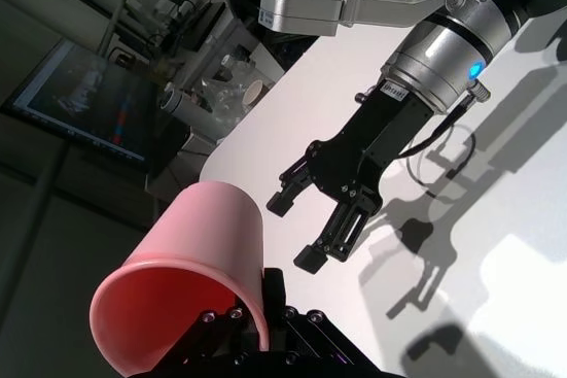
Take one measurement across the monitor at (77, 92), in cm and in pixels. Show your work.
True span ≈ 36.2 cm
Endpoints: (31, 74), (153, 123)
Span in pixels = √((153 - 31)² + (123 - 74)²) = 131 px
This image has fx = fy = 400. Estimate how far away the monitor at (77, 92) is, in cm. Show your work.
Depth = focal length · true span / span in pixels = 400 · 36.2 / 131 = 110.5 cm
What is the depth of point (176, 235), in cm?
15.5
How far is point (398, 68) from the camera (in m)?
0.286
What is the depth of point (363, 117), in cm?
30.7
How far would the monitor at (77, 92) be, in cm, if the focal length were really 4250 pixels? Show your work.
Depth = focal length · true span / span in pixels = 4250 · 36.2 / 131 = 1174.4 cm
